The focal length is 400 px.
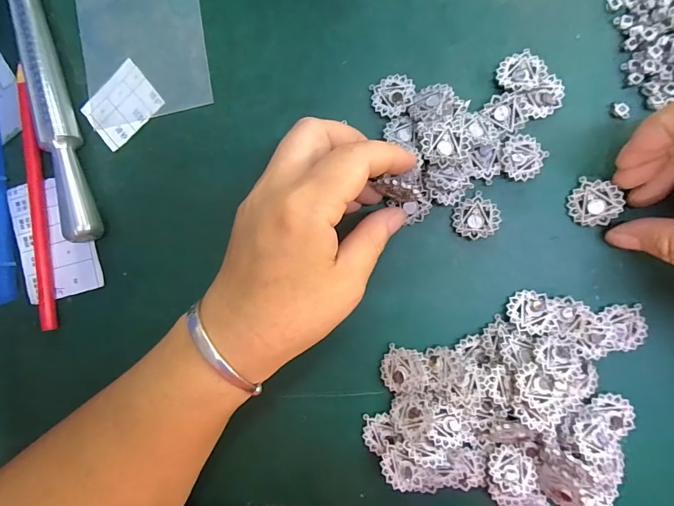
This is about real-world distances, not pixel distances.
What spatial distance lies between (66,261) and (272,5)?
0.20 m

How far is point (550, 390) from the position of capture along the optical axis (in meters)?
0.20

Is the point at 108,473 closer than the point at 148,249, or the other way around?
the point at 108,473

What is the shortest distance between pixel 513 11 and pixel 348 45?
0.294ft

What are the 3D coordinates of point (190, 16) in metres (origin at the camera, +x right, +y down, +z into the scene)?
(-0.089, -0.143, 0.230)

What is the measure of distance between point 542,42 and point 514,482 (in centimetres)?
23.1

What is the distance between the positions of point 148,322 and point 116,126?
0.408 ft

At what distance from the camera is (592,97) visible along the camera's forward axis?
0.22 meters

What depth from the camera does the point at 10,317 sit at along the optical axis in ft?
0.79

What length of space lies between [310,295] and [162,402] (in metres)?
0.08

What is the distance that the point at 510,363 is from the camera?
0.697ft

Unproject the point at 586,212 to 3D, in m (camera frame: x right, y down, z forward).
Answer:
(0.128, -0.021, 0.222)

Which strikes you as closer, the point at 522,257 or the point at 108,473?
the point at 108,473

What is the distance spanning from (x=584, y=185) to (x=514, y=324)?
3.19 inches

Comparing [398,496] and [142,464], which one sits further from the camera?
[398,496]

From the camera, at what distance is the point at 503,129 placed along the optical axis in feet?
0.73

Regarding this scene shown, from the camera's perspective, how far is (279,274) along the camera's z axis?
0.533ft

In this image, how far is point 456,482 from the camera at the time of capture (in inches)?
8.59

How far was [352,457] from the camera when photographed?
23.1cm

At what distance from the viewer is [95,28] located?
0.757ft

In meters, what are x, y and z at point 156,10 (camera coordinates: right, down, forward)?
(-0.109, -0.146, 0.227)
